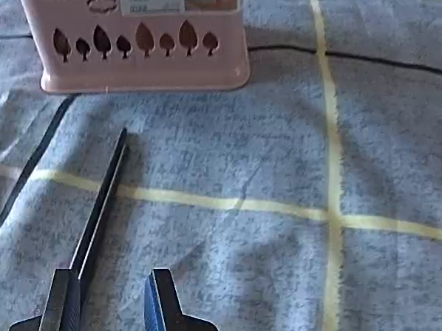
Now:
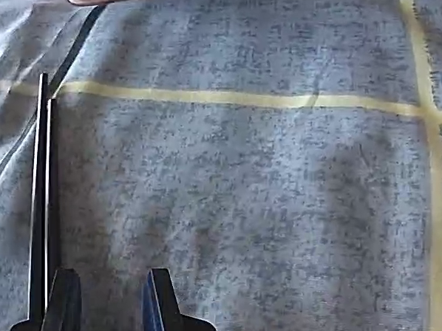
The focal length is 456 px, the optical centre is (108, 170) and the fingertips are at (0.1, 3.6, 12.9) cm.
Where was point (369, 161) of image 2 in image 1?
[279, 256]
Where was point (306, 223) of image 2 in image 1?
[226, 303]
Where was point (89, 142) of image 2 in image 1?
[58, 226]
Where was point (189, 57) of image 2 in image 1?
[143, 157]
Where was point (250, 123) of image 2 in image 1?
[187, 220]
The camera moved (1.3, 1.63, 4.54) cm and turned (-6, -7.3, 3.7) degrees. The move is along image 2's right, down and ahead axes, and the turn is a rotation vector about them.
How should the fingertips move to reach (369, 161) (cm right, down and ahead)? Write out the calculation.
Match in image 1: (279, 256)
Lens distortion: too large to triangulate
Estimated depth ≈ 13.8 cm
Right of the camera ≈ 9.0 cm
Down from the camera ≈ -0.3 cm
Offset = (right, down, depth) - fingertips = (9.0, -0.3, 13.8) - (0.1, 3.6, 12.9) = (8.9, -3.9, 0.9) cm
If I closed now, would that point be between the fingertips? no
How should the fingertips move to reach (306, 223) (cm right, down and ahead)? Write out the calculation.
Match in image 1: (226, 303)
Lens distortion: too large to triangulate
Estimated depth ≈ 13.3 cm
Right of the camera ≈ 6.2 cm
Down from the camera ≈ 1.7 cm
Offset = (right, down, depth) - fingertips = (6.2, 1.7, 13.3) - (0.1, 3.6, 12.9) = (6.1, -1.9, 0.4) cm
If I closed now, would that point be between the fingertips? no
